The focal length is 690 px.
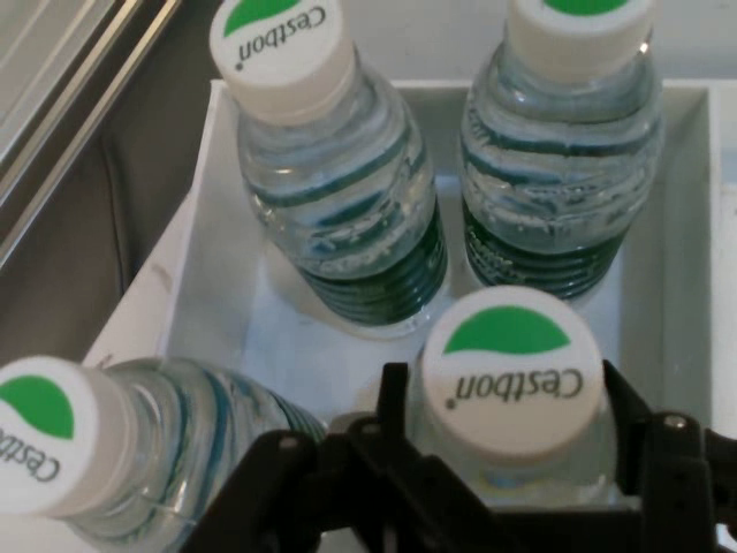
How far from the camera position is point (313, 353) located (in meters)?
0.334

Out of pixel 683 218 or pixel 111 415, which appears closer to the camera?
pixel 111 415

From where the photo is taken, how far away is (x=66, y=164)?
1.543ft

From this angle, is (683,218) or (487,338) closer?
(487,338)

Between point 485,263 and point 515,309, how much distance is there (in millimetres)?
112

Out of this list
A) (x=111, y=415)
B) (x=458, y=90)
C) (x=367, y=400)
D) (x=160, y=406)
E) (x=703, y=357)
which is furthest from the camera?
(x=367, y=400)

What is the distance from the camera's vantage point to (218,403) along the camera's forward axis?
184 mm

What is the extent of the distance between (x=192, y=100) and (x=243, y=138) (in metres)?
0.421

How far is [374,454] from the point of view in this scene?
12.5cm

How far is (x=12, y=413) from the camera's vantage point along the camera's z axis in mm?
141

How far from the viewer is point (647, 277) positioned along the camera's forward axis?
313 millimetres

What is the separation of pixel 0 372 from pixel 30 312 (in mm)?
380

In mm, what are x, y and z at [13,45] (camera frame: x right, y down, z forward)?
(-225, -146, 445)

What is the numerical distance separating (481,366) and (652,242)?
0.657 ft

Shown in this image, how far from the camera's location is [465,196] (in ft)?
0.763

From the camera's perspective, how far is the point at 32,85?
436 millimetres

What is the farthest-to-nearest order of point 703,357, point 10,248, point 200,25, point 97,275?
point 97,275 → point 200,25 → point 10,248 → point 703,357

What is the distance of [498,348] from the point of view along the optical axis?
0.498 feet

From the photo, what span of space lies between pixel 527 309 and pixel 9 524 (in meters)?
0.300

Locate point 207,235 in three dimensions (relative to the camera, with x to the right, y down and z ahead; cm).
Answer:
(-6.8, -1.7, 29.5)

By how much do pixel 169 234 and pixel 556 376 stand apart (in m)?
0.272

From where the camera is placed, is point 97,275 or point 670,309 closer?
point 670,309

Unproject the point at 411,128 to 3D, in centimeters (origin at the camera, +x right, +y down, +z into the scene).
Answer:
(1.3, -4.4, 20.9)
